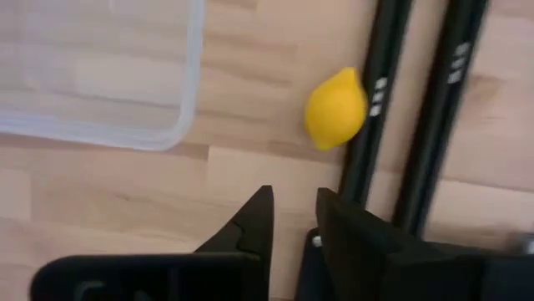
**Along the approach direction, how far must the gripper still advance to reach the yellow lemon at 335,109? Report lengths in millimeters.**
About 100 mm along the axis.

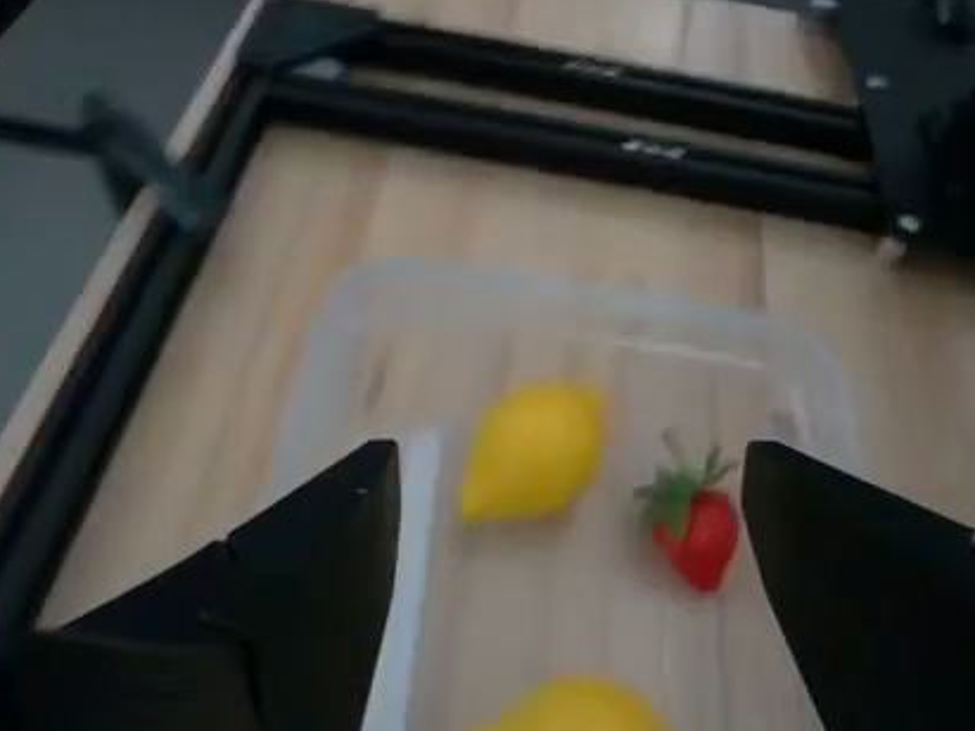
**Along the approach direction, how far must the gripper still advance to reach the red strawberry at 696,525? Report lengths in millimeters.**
About 133 mm along the axis.

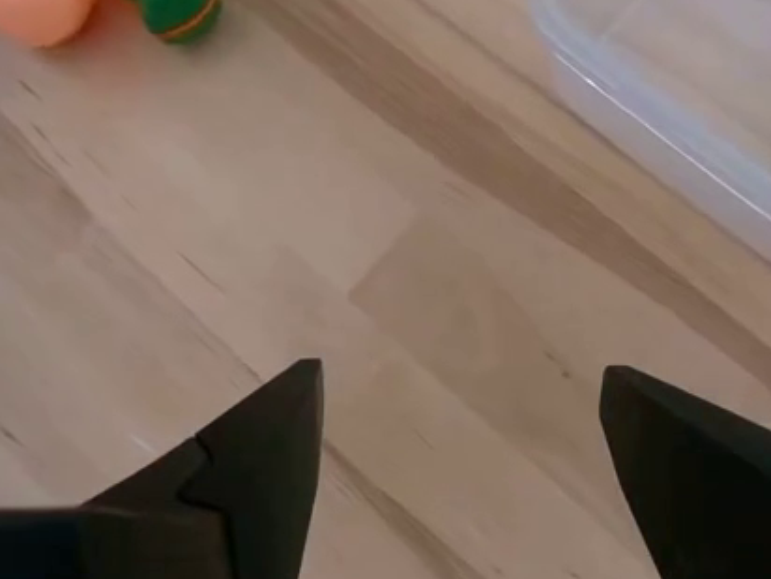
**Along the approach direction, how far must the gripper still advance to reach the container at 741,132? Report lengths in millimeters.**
About 153 mm along the axis.

